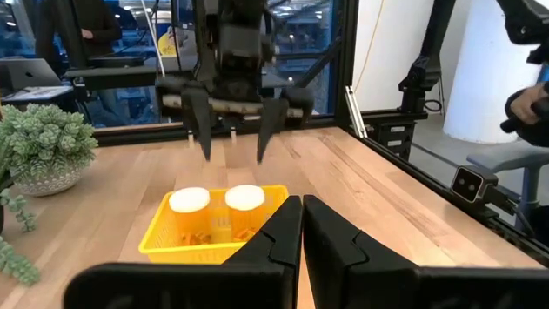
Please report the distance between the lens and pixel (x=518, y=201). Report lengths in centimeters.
38.2
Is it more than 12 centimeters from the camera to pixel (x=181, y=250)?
Yes.
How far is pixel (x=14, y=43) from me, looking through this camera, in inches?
93.3
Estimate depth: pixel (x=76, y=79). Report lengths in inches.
39.5
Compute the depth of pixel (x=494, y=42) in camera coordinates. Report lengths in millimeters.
2063
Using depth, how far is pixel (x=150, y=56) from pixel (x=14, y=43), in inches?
85.6
